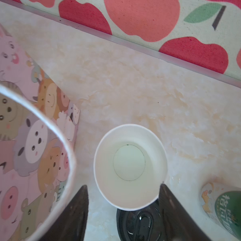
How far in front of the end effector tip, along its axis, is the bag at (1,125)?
Approximately 4.5cm
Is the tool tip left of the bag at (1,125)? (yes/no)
No
